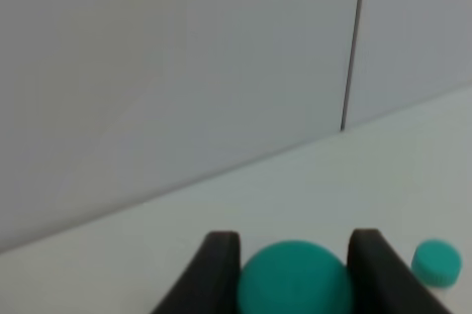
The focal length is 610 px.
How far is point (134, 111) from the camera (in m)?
0.422
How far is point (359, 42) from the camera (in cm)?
50.7
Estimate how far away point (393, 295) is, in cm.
9.4
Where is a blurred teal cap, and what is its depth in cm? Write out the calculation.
Pixel: (293, 298)
Opposite edges: (238, 302), (352, 302)
Size in pixels = 352 - 238 = 114 px
True size ~ 2.0 cm
Depth = focal length * true size / size in pixels = 610 * 2.0 / 114 = 10.7 cm
